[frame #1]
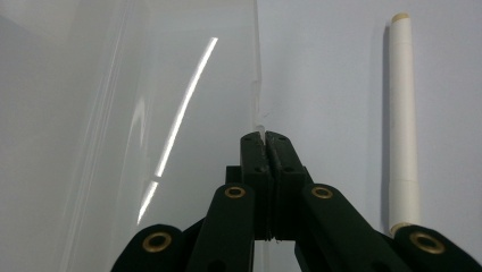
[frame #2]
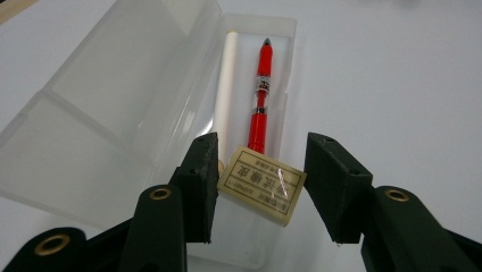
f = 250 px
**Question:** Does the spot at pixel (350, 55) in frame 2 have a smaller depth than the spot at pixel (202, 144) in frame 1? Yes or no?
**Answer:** no

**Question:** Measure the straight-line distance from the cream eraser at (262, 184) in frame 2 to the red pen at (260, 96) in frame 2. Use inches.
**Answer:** 4.2 inches

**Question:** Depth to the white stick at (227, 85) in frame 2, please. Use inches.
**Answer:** 8.0 inches

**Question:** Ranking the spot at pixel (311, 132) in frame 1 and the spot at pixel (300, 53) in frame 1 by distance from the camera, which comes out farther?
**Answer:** the spot at pixel (300, 53) in frame 1

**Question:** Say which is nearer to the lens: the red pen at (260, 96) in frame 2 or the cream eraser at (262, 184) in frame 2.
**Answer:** the cream eraser

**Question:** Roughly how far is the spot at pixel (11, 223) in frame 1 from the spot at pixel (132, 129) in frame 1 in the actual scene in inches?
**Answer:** 3.4 inches

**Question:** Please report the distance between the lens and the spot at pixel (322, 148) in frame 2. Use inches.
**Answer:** 3.4 inches

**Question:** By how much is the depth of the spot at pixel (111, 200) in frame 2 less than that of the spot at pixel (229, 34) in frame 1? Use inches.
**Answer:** 2.4 inches

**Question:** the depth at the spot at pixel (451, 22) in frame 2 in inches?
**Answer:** 9.7 inches

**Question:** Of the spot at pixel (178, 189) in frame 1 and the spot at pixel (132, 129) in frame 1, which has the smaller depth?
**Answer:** the spot at pixel (178, 189) in frame 1

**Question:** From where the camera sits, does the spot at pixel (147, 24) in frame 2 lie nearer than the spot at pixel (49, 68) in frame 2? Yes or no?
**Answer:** yes

